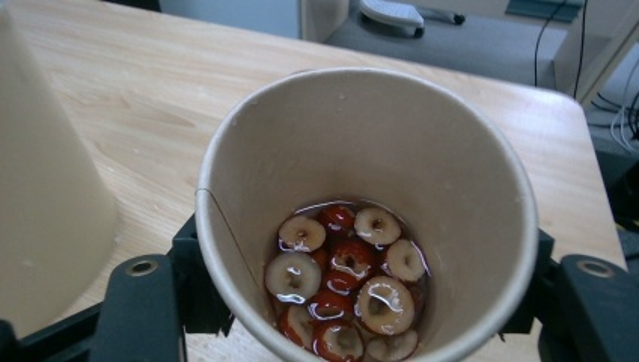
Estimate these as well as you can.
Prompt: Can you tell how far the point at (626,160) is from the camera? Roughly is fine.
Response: approx. 1123 mm

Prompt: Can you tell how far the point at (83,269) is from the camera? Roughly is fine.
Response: approx. 172 mm

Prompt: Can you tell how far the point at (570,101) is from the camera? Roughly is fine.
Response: approx. 312 mm

